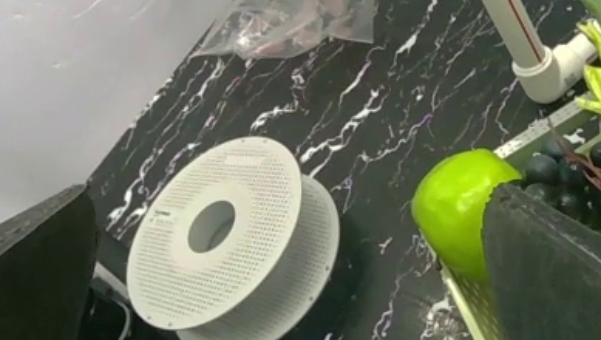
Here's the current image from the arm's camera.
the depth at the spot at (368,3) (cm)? ~75.7 cm
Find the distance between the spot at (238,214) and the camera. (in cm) ~60.7 cm
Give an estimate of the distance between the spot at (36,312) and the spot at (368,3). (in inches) ~27.1 in
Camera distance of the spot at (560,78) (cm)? ~54.3 cm
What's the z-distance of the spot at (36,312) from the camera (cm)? ~11.5 cm
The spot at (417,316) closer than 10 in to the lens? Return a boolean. False
